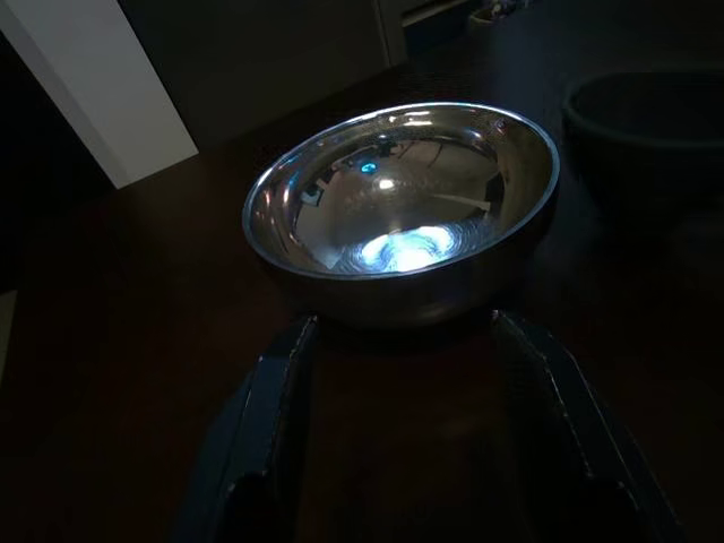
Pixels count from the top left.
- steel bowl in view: Yes.
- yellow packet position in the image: Not found.
